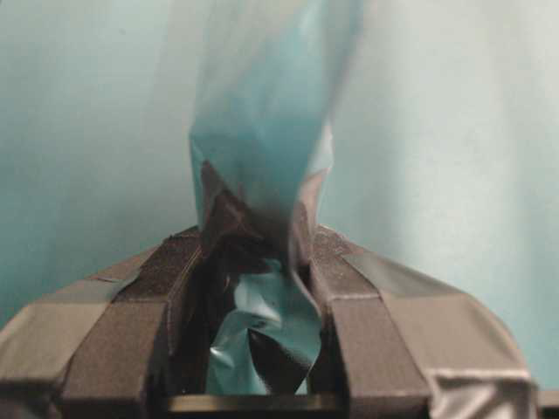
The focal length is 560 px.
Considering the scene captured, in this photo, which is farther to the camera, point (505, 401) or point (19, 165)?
point (19, 165)

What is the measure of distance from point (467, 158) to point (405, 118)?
25 millimetres

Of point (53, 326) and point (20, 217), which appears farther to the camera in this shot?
point (20, 217)

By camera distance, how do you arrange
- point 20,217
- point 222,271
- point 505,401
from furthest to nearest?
point 20,217 > point 222,271 > point 505,401

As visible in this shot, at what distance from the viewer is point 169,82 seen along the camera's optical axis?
185 mm

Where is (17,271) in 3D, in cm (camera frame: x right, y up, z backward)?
(-7.1, -1.8, -15.6)

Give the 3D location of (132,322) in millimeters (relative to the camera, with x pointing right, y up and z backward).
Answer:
(-19, -16, -78)

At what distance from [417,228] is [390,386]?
0.378 ft

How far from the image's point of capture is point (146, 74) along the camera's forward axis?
0.609 ft

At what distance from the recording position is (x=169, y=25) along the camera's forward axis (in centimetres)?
19.6

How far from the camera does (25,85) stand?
0.598ft

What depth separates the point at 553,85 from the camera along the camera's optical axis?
0.21m

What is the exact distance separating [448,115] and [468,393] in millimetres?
145

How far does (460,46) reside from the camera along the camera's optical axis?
211mm

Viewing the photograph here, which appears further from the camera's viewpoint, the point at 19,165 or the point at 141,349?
the point at 19,165

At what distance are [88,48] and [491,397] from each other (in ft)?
0.56

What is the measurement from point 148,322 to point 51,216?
98mm

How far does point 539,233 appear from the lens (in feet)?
0.58

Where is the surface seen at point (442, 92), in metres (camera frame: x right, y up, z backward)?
(0.062, 0.041, -0.199)

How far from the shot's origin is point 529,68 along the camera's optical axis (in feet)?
0.69

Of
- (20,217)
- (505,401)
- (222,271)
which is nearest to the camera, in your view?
(505,401)

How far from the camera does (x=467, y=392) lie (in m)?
0.07
